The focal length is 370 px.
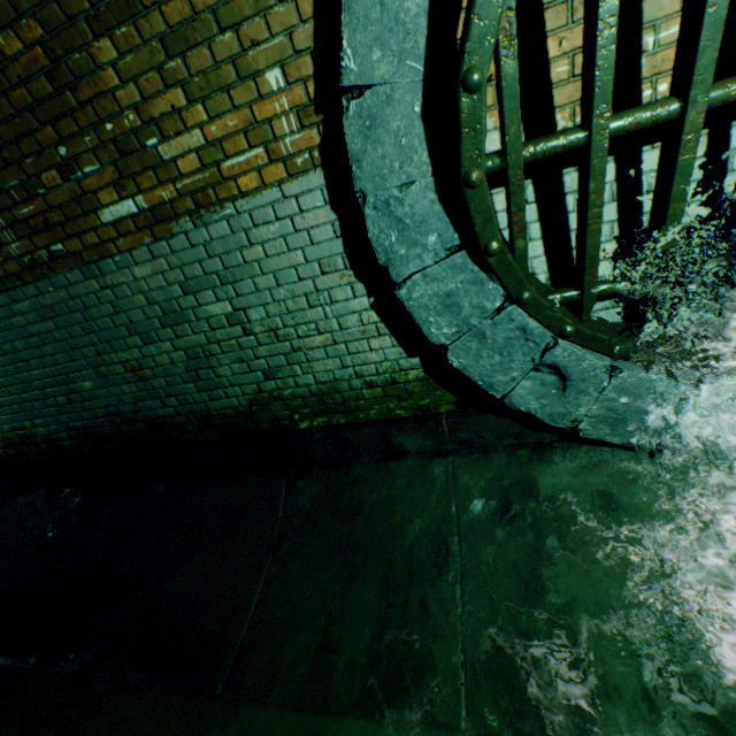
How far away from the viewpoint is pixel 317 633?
2.03m

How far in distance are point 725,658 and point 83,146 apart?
4.01 metres

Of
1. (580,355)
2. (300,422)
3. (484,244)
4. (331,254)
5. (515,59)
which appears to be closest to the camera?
(515,59)

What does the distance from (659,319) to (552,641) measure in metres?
1.63

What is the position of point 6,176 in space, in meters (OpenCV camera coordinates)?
(-2.27, -1.20, 2.31)

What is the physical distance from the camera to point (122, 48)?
1.82m

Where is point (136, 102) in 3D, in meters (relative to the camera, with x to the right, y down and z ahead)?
(-1.23, -1.41, 1.96)

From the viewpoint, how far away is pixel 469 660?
5.67 ft

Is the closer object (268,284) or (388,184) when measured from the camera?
(388,184)

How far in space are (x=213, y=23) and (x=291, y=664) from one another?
10.5ft

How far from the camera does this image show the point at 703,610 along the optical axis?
1633mm

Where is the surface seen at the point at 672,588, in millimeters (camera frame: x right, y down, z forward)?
(1426, 1033, 1726)

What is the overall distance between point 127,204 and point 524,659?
10.7ft

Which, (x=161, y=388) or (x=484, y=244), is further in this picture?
(x=161, y=388)

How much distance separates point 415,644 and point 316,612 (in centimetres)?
60

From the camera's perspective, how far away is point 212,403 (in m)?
2.96

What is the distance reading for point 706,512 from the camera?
189cm

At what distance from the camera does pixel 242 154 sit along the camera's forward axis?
2.01 meters

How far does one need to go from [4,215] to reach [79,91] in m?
1.13

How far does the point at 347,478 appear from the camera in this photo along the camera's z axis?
8.70 feet

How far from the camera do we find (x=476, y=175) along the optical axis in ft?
4.77

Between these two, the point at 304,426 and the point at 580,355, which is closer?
the point at 580,355

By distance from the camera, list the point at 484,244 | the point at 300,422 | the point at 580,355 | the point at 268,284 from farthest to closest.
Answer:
the point at 300,422 > the point at 268,284 > the point at 580,355 > the point at 484,244
